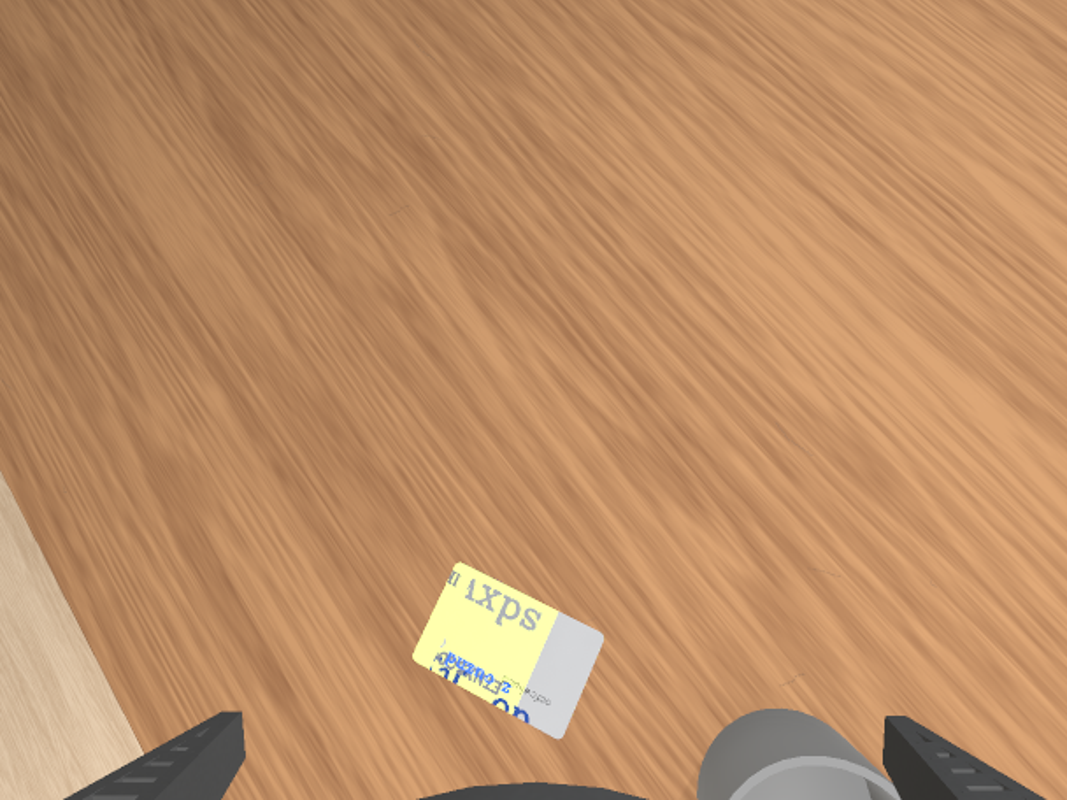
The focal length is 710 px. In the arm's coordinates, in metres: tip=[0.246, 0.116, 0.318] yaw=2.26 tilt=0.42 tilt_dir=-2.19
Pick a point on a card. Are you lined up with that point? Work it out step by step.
Card: at (509, 650)
Going straight down, the gripper lands at: (631, 626)
Offset right in the image: about -0.062 m
Offset up in the image: about -0.012 m
Image right, in the arm's axes = (cos(yaw), sin(yaw)) = (cos(2.26), sin(2.26)) = (-0.636, 0.772)
Image up, in the arm's axes = (-sin(yaw), cos(yaw)) = (-0.772, -0.636)
Move = offset right * image right + offset up * image up = -0.062 * (-0.636, 0.772) + (-0.012) * (-0.772, -0.636) = (0.049, -0.040) m
New position = tip + move = (0.246, 0.116) + (0.049, -0.040) = (0.295, 0.076) m
Length of the move = sqrt(0.049^2 + (-0.040)^2) = 0.063 m
Lined up (within 0.02 m)? 0.063 >= 0.02, so no
